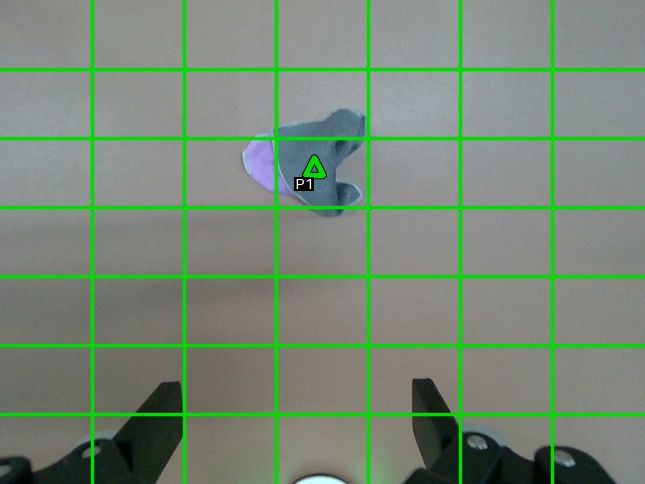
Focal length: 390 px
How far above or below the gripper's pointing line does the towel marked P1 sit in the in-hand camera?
Up by 12.3 cm.
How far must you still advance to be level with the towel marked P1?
41.6 cm.
